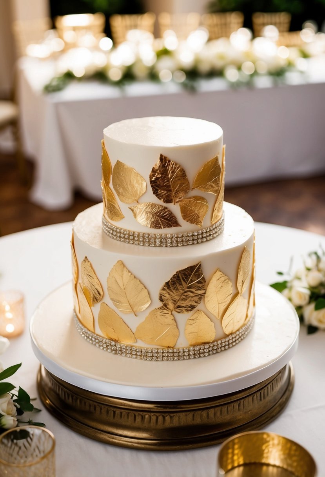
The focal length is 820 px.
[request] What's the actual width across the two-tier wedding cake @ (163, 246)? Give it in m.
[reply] 0.227 meters
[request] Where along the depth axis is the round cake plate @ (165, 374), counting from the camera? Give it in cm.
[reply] 100.3 centimeters
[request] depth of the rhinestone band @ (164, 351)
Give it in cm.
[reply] 103.2 centimeters
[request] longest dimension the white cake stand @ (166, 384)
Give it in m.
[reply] 0.313 meters
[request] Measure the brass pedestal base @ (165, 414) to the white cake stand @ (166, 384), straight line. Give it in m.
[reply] 0.043 meters
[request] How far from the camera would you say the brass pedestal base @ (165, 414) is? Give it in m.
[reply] 0.998 meters
